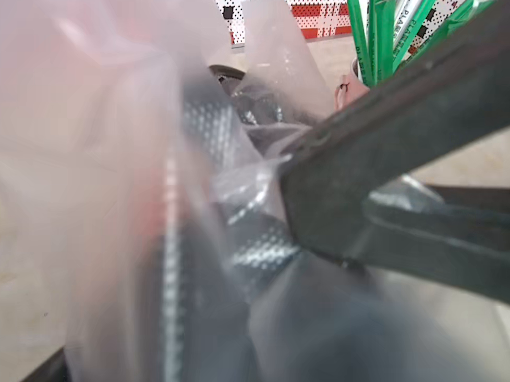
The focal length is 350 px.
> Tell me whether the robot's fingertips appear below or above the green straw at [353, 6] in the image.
below
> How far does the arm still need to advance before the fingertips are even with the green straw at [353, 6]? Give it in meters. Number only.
0.250
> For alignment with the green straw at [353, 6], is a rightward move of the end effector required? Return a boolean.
true
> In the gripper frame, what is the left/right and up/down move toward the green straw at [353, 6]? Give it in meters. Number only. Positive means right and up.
[0.080, 0.064]
